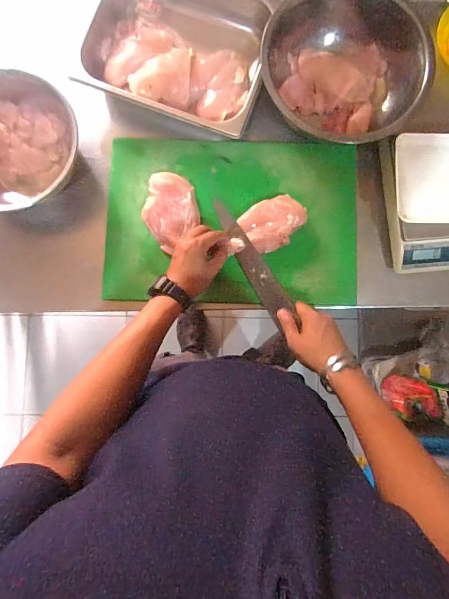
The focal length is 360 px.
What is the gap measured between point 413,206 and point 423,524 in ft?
1.441

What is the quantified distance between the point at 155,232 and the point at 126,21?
0.394m

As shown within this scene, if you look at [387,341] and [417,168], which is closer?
[417,168]

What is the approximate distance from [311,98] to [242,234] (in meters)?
0.283

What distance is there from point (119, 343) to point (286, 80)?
53.6 centimetres

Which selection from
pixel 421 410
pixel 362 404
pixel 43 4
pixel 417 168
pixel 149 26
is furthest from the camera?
pixel 43 4

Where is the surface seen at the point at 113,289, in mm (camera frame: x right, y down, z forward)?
(-193, -20, 638)

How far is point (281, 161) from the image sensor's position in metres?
0.621

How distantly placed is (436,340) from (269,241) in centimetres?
88.2

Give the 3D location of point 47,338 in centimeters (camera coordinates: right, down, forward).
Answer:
(-71.6, 15.2, 151.0)

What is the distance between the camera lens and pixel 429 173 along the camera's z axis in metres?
0.573

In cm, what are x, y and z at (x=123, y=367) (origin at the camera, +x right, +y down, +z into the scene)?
(-12.8, 8.4, 47.2)

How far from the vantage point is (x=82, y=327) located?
1528mm

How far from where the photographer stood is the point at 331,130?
0.643m

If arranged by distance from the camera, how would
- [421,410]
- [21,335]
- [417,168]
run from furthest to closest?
[21,335] > [421,410] > [417,168]

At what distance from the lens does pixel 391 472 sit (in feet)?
1.508

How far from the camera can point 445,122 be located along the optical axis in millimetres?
700

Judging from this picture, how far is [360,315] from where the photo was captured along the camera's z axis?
1.364 meters

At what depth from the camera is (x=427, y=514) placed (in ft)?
1.398

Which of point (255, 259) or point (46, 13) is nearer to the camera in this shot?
point (255, 259)

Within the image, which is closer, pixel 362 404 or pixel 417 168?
pixel 362 404

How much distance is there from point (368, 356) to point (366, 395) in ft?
2.996

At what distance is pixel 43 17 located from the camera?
1.780 meters
